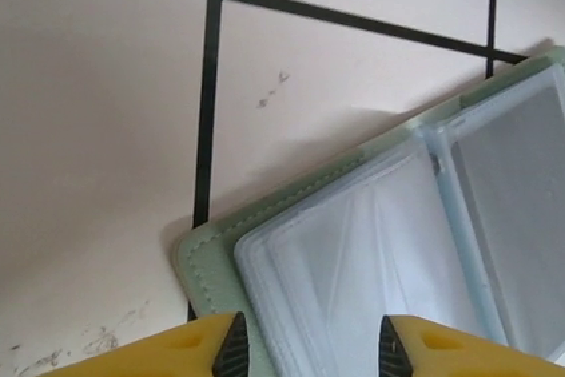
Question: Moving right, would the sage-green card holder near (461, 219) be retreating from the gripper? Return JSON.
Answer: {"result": true}

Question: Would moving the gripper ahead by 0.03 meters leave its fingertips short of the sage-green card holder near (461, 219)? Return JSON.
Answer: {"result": true}

